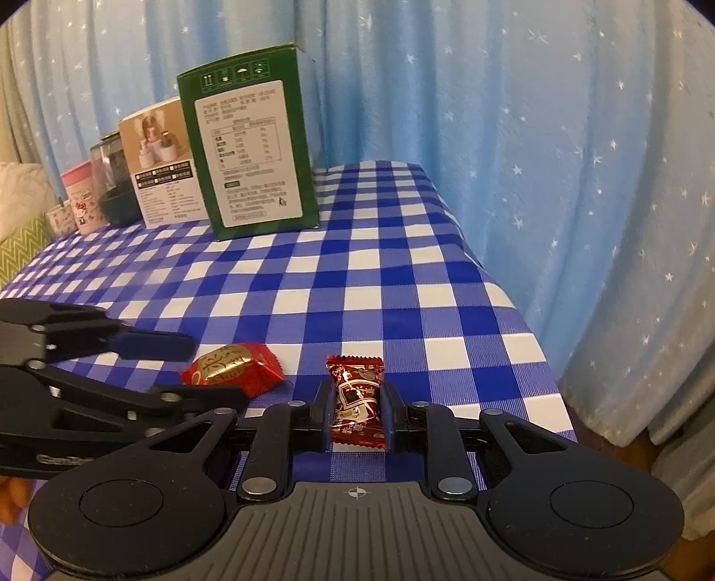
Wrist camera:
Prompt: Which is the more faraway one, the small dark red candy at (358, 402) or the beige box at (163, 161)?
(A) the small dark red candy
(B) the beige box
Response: (B) the beige box

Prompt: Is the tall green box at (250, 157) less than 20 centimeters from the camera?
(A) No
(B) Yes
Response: (A) No

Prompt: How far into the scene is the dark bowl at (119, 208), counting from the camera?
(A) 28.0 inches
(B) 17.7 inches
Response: (B) 17.7 inches

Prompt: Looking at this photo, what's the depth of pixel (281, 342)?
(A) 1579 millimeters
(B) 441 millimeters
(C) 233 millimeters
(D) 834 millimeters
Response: (C) 233 millimeters

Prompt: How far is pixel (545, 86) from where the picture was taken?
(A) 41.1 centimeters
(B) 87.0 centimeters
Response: (A) 41.1 centimeters

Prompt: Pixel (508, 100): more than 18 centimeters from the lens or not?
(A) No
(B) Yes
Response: (B) Yes

